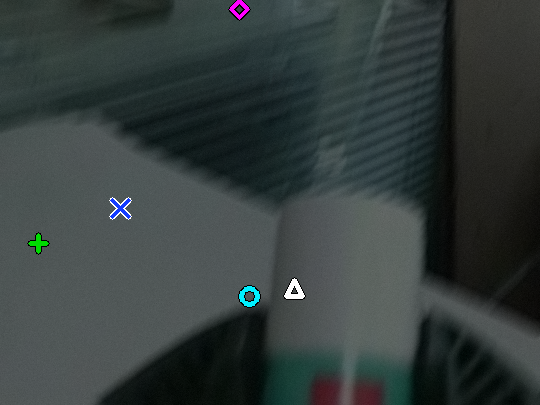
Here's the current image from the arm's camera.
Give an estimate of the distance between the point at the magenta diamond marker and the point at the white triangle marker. Roughly 91.2 cm in a straight line.
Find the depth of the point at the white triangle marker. Roughly 13.1 cm.
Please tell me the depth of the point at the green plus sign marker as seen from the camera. The camera is 59.7 cm from the point at the green plus sign marker.
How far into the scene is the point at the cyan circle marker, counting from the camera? That's 55.2 cm.
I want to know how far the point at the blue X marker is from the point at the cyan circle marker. Close to 14.1 cm.
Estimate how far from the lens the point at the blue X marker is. Close to 64.1 cm.
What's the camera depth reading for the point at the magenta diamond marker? Its depth is about 101.1 cm.
